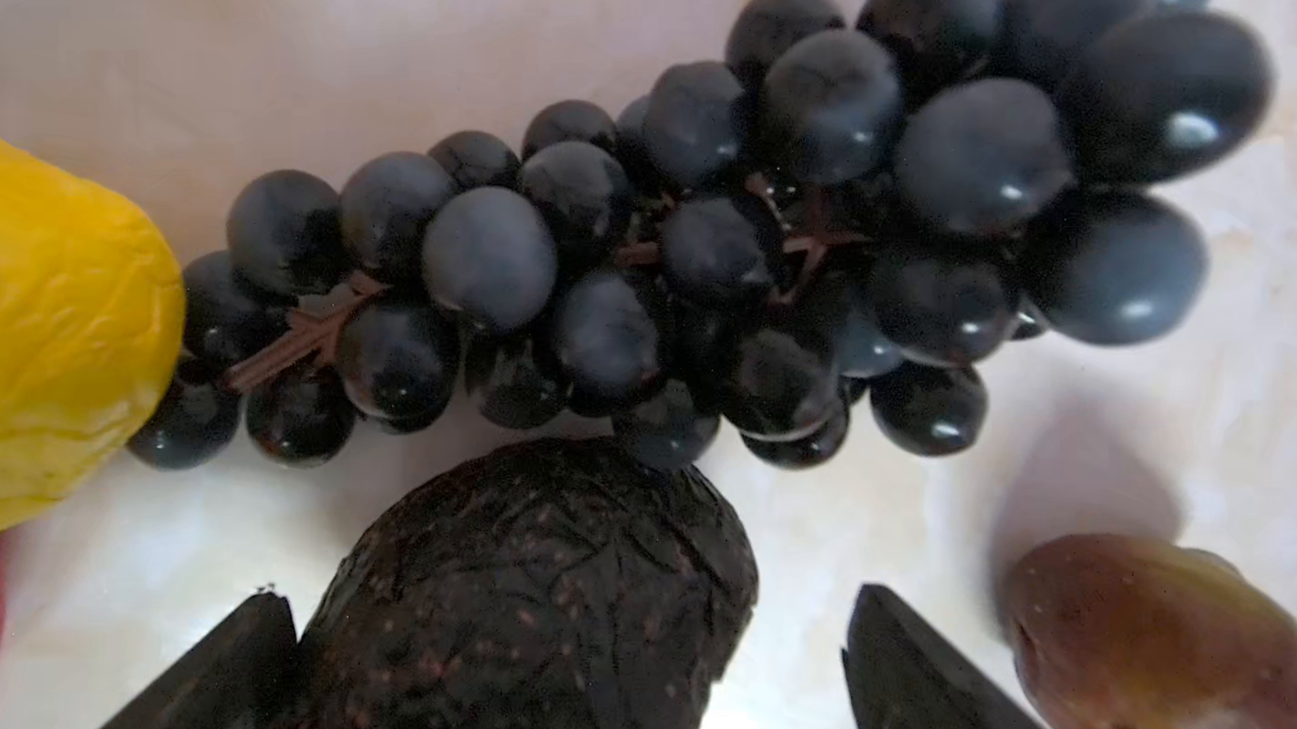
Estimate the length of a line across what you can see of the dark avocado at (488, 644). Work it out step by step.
True span ≈ 6.5 cm
Edges: (296, 644), (738, 644)
Apparent span = 738 − 296 = 442 px
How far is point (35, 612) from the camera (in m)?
0.111
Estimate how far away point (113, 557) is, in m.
0.113
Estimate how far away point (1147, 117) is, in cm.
6.8
